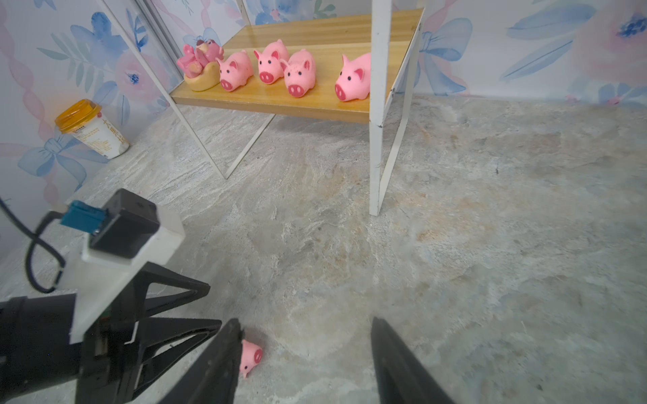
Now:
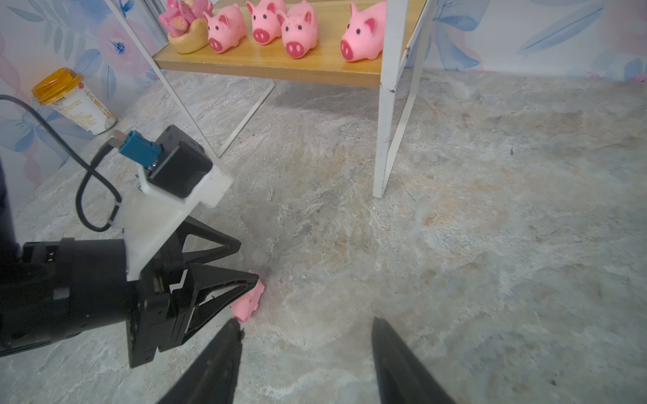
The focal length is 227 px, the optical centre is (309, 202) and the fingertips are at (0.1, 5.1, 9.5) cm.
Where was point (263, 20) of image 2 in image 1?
[268, 65]
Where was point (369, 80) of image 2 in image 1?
[359, 117]
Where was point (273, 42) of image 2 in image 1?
[276, 82]
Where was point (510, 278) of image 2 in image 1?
[497, 290]
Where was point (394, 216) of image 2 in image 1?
[390, 232]
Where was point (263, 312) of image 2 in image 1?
[269, 325]
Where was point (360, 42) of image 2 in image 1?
[351, 87]
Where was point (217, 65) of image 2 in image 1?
[227, 102]
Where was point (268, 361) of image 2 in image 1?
[274, 371]
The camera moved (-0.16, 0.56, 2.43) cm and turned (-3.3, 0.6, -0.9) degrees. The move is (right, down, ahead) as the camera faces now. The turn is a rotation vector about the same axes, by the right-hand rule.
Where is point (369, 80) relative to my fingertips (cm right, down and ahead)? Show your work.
Same point in image 1: (359, 117)
Lens distortion: small, but non-square pixels can throw off triangulation
Depth ≈ 16.8 cm
Right of the camera ≈ 4.5 cm
Down from the camera ≈ -8.4 cm
From the fingertips = (right, down, depth) - fingertips = (4.5, -8.4, 16.8) - (0.1, 5.1, 9.5) = (4.4, -13.5, 7.3) cm
Between the fingers? no
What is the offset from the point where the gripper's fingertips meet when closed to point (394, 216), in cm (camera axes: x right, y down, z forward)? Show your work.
Same point in image 1: (390, 232)
Lens distortion: small
Corrected for the turn = (390, 232) rotated by (3.3, -0.6, 0.9) degrees = (386, 220)
Shift in x = 386 - 394 = -8 px, too small to triangulate
Depth ≈ 28.2 cm
Right of the camera = (x - centre x) * depth / focal length = (394 - 309) * 28.2 / 227 = 10.6 cm
Down from the camera = (y - centre y) * depth / focal length = (216 - 202) * 28.2 / 227 = 1.7 cm
From the fingertips = (right, down, depth) - fingertips = (10.6, 1.7, 28.2) - (0.1, 5.1, 9.5) = (10.5, -3.4, 18.7) cm
Between the fingers? no
